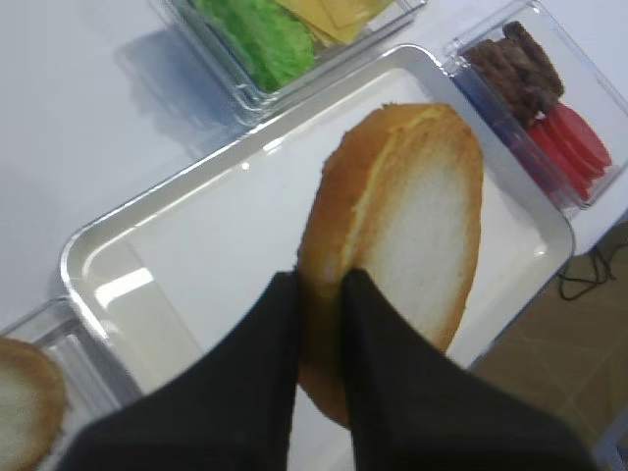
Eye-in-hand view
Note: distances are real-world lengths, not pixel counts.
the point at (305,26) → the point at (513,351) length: 1170 mm
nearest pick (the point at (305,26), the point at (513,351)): The point at (305,26)
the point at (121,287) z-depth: 343 mm
